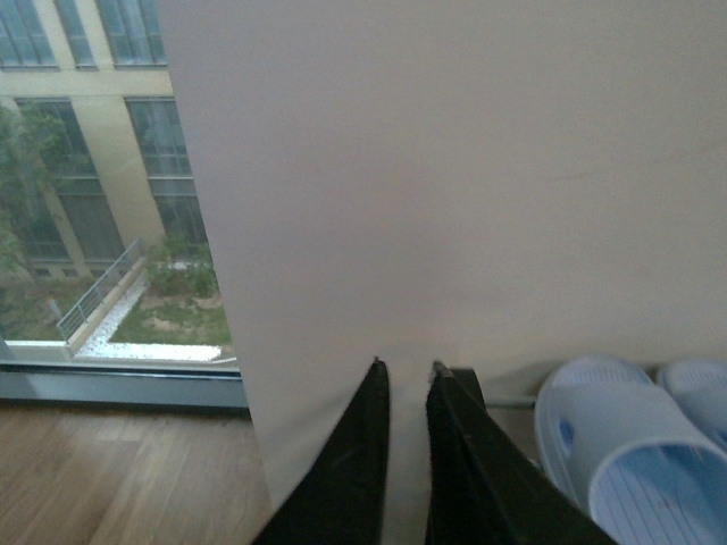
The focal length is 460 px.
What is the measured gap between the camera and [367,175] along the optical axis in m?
0.322

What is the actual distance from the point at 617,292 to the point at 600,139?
13.0cm

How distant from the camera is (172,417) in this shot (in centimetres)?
102.4

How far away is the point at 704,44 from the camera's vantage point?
0.265m

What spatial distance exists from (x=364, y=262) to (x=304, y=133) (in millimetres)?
110

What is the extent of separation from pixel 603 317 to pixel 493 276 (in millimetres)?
103

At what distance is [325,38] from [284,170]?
0.091m

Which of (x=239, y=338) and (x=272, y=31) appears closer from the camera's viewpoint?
(x=272, y=31)

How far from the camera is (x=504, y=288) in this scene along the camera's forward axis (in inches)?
14.44

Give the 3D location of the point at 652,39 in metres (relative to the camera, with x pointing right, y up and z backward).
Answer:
(0.171, 0.141, -0.265)

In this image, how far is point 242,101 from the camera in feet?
0.965

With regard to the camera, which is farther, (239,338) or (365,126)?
(239,338)

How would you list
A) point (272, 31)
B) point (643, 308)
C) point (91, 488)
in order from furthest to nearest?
1. point (91, 488)
2. point (643, 308)
3. point (272, 31)

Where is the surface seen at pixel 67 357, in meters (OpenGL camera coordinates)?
(-0.718, -0.190, -1.092)

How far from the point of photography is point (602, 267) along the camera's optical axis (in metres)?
0.351

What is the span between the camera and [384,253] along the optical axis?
357 mm

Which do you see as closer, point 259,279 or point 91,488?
point 259,279

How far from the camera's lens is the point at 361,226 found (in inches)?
13.59

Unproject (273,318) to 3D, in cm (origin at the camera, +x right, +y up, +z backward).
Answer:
(-7.9, -3.5, -40.1)

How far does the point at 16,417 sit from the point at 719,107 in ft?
4.400

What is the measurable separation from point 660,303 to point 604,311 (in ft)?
0.141

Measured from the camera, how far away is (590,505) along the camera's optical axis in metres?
0.270

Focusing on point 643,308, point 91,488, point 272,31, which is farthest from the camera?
point 91,488
